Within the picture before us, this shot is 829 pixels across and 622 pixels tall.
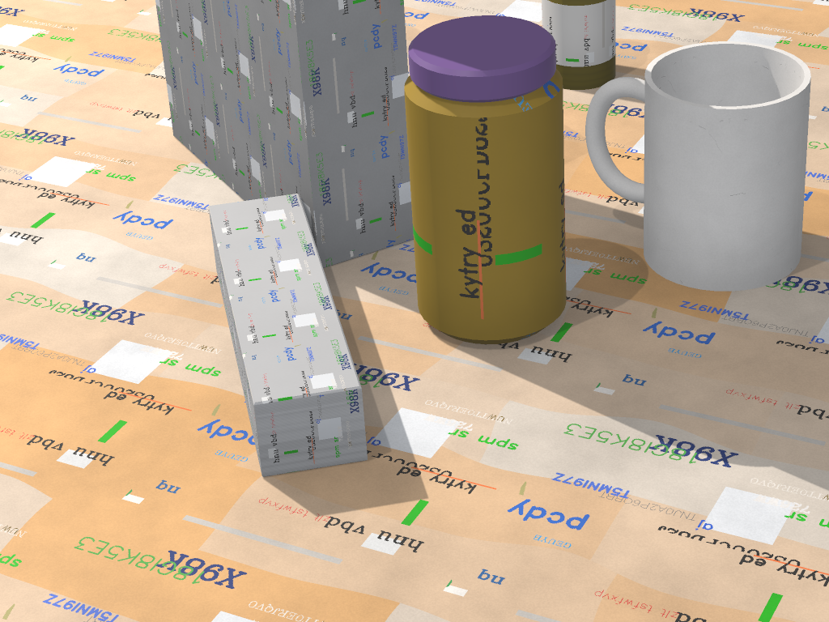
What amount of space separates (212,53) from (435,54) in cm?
20.6

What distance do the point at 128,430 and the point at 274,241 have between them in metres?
0.12

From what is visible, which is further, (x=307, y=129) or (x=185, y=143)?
(x=185, y=143)

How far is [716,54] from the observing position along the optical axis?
940 millimetres

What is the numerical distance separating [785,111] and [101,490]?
1.168ft

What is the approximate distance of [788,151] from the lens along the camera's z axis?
35.22 inches

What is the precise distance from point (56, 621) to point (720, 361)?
0.32 metres

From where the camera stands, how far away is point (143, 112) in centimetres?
113.7

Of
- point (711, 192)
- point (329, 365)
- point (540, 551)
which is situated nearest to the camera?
point (540, 551)

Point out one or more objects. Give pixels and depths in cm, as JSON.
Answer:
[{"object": "mug", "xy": [716, 162], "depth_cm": 88.8}]

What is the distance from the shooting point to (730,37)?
1.18m

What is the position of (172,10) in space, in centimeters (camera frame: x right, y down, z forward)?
(-13.2, -16.4, 104.2)

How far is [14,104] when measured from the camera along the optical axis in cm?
115.7

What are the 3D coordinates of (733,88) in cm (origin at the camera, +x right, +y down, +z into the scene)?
(15.9, -11.1, 94.8)

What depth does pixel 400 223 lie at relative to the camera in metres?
0.97

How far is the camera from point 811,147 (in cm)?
104.9

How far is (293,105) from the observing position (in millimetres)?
927

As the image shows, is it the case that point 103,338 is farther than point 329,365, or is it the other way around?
point 103,338
